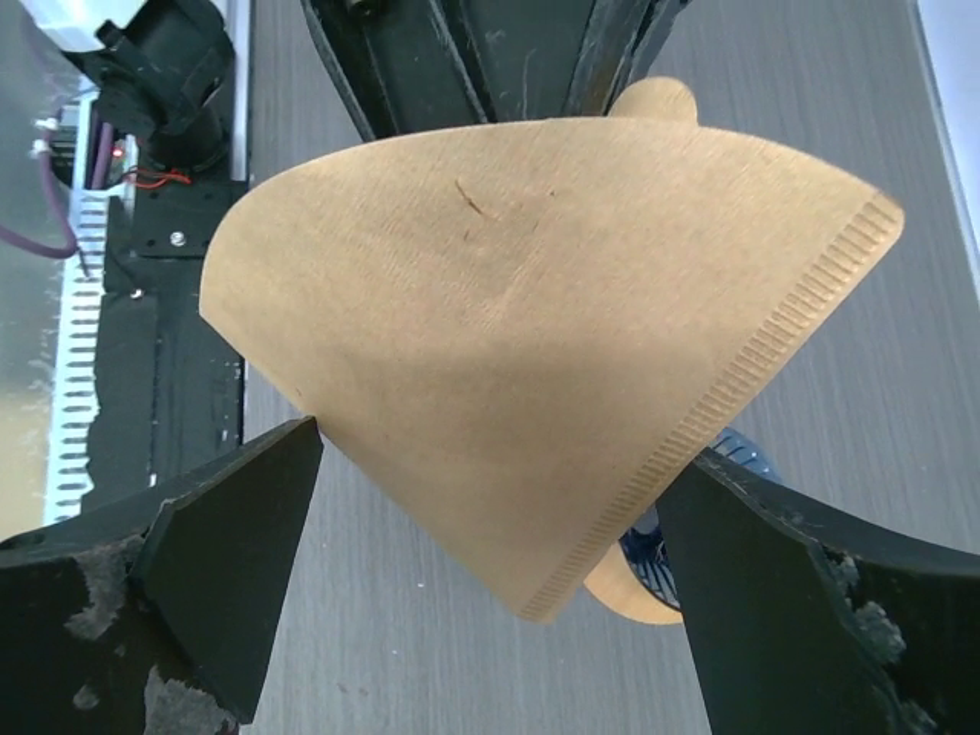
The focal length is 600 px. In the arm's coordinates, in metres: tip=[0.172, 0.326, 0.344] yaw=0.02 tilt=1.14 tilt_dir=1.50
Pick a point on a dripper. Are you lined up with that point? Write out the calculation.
Dripper: pixel (659, 590)
Where the gripper would land if lowered straight down: (481, 439)
Offset right in the image: about 0.114 m
Offset up in the image: about -0.051 m
Image right, in the arm's axes = (cos(yaw), sin(yaw)) = (cos(0.02), sin(0.02)) = (1.000, 0.020)
Image up, in the arm's axes = (-sin(yaw), cos(yaw)) = (-0.020, 1.000)
Move = offset right * image right + offset up * image up = 0.114 * (1.000, 0.020) + (-0.051) * (-0.020, 1.000) = (0.115, -0.049) m
New position = tip + move = (0.172, 0.326) + (0.115, -0.049) = (0.287, 0.277) m
Distance to move = sqrt(0.115^2 + (-0.049)^2) = 0.125 m
Lined up (within 0.02 m)? 0.125 >= 0.02, so no
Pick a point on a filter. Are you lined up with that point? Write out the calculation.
Filter: pixel (536, 307)
Where the gripper would land if lowered straight down: (481, 439)
Offset right in the image: about 0.002 m
Offset up in the image: about 0.018 m
Image right, in the arm's axes = (cos(yaw), sin(yaw)) = (cos(0.02), sin(0.02)) = (1.000, 0.020)
Image up, in the arm's axes = (-sin(yaw), cos(yaw)) = (-0.020, 1.000)
Move = offset right * image right + offset up * image up = 0.002 * (1.000, 0.020) + 0.018 * (-0.020, 1.000) = (0.002, 0.018) m
New position = tip + move = (0.172, 0.326) + (0.002, 0.018) = (0.174, 0.344) m
Distance to move = sqrt(0.002^2 + 0.018^2) = 0.018 m
Lined up (within 0.02 m)? 0.018 < 0.02, so yes
